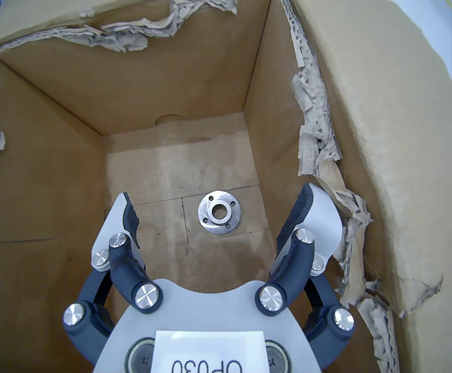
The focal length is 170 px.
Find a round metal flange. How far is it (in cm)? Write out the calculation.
Pixel: (219, 210)
Opposite edges: (219, 190), (219, 234)
Size in pixels = 234 - 190 = 44 px
Physical size ≈ 5.6 cm
Distance = focal length * physical size / size in pixels = 170 * 5.6 / 44 = 21.6 cm
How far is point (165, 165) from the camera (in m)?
0.24
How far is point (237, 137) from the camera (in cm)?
24.3
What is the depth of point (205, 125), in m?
0.25
